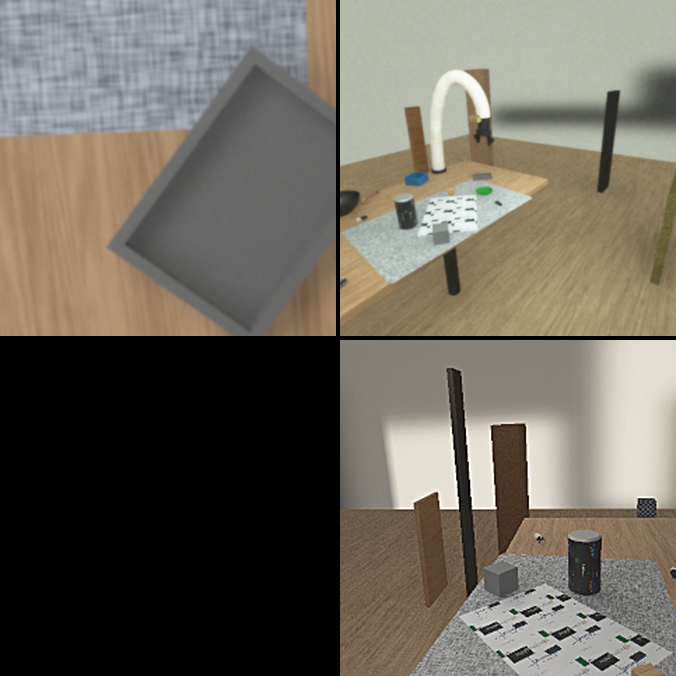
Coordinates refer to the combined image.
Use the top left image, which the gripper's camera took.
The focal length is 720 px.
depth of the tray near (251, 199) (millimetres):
313
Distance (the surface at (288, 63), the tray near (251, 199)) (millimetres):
61
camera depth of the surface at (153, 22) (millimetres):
314
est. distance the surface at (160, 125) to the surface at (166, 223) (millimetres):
43
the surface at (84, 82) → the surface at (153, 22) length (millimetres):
40
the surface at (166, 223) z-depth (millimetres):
316
